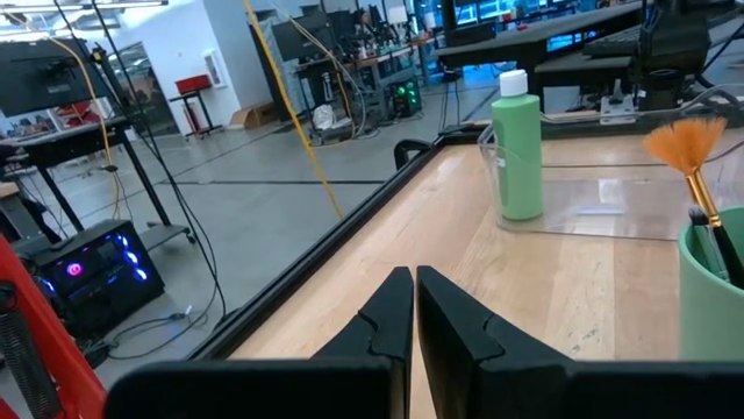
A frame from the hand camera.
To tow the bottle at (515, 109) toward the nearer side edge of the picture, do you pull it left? No.
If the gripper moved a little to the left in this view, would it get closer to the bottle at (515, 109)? No.
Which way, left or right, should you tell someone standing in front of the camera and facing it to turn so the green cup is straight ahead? Left.
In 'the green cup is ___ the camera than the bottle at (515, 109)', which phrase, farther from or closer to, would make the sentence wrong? Farther from.
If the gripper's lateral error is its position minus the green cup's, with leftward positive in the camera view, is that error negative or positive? Positive.
